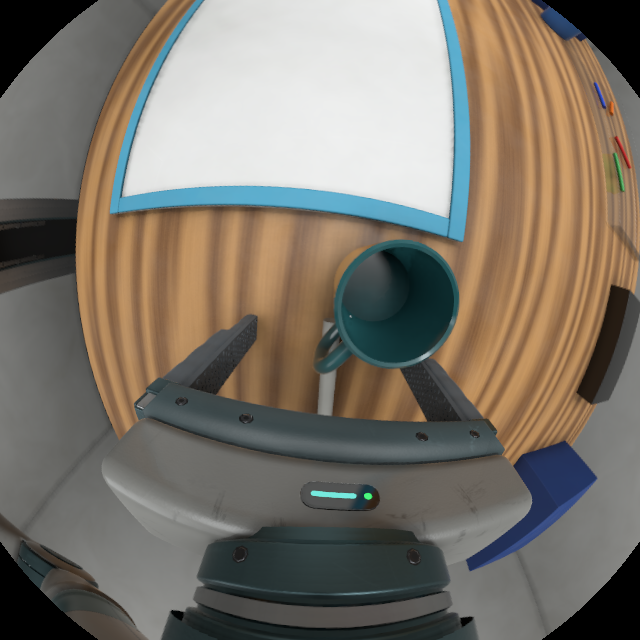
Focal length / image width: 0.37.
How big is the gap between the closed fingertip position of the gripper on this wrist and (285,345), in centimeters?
4.6

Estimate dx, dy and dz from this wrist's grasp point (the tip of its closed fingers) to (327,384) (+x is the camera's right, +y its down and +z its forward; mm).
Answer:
(0, 46, 12)

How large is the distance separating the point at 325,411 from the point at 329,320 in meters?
0.096

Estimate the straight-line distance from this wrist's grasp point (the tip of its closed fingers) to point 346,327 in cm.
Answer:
6.6

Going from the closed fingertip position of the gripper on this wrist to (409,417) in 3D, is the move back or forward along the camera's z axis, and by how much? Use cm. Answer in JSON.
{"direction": "forward", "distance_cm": 4.1}

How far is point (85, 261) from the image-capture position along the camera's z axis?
0.203 meters

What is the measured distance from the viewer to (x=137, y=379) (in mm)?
252

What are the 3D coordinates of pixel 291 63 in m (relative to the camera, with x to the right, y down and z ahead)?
(-0.028, -0.255, 0.131)

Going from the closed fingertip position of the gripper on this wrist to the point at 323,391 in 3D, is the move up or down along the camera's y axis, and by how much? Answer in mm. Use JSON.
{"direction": "down", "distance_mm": 54}

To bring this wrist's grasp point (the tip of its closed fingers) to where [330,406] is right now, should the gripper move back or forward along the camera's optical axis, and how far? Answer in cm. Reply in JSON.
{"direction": "forward", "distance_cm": 2.2}

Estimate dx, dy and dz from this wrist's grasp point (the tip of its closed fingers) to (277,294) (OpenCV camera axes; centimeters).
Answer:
(-4.6, -4.0, 0.4)

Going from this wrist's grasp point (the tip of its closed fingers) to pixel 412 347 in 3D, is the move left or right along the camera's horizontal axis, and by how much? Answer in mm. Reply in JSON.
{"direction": "right", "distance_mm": 54}

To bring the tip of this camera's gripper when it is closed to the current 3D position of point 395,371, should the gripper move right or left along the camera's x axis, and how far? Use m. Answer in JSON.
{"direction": "right", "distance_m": 0.071}

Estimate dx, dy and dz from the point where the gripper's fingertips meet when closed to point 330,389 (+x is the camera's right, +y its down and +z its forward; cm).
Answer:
(0.3, 5.1, 1.4)

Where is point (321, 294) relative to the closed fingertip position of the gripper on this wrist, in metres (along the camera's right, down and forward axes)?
(-0.006, -0.039, 0.002)

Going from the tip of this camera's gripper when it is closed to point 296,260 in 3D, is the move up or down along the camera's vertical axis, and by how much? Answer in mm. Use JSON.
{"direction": "up", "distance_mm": 69}

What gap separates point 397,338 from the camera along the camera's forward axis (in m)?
0.167

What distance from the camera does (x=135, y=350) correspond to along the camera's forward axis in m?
0.238
